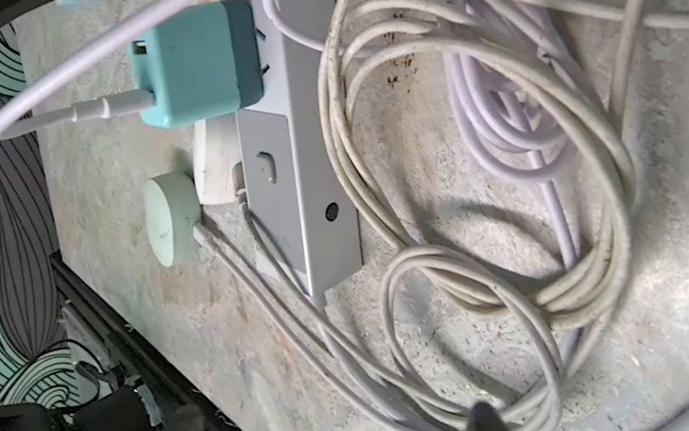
- which farther the point at (155, 385) vs the point at (276, 36): the point at (155, 385)
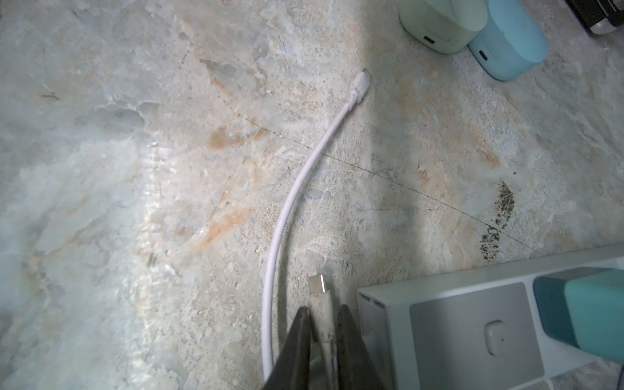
- which farther the point at (403, 250) vs the point at (158, 359): the point at (403, 250)
